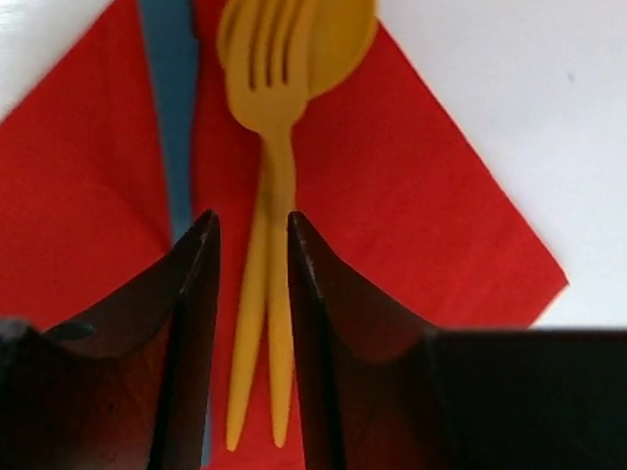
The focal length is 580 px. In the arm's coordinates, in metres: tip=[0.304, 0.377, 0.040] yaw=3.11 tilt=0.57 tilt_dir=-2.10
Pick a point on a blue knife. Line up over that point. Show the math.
Blue knife: pixel (165, 9)
Going straight down, the gripper lands at: (229, 190)
Offset right in the picture ~ -0.016 m
Offset up in the picture ~ 0.053 m
Picture right, in the arm's axes = (cos(yaw), sin(yaw)) = (cos(3.11), sin(3.11)) = (-1.000, 0.032)
Picture up, in the arm's axes = (-sin(yaw), cos(yaw)) = (-0.032, -1.000)
Move = offset right * picture right + offset up * picture up = -0.016 * (-1.000, 0.032) + 0.053 * (-0.032, -1.000) = (0.014, -0.054) m
Target = tip + move = (0.304, 0.377) + (0.014, -0.054) = (0.318, 0.323) m
Distance to move = sqrt(0.014**2 + (-0.054)**2) = 0.056 m
Lined up before the move (within 0.02 m)? 0.056 >= 0.02, so no
